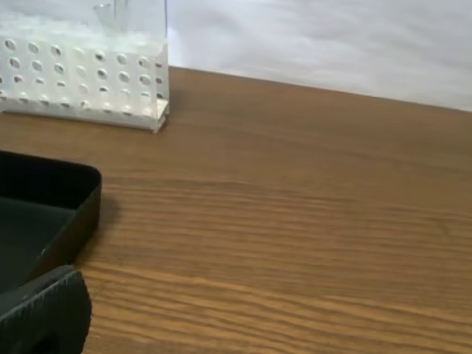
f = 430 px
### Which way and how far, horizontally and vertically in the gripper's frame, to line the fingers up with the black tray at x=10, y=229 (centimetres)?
left 21.8 centimeters / down 12.2 centimeters

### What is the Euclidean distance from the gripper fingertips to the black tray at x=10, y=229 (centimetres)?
31.0 centimeters

